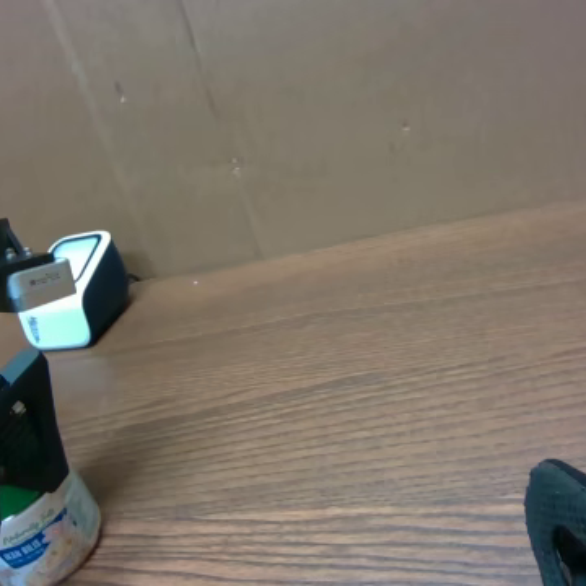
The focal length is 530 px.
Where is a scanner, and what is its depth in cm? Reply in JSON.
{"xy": [106, 297], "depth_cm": 59.1}
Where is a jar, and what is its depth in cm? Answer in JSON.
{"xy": [44, 521], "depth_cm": 28.9}
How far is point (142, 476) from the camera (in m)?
0.368
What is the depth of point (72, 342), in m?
0.567
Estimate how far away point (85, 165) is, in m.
0.637
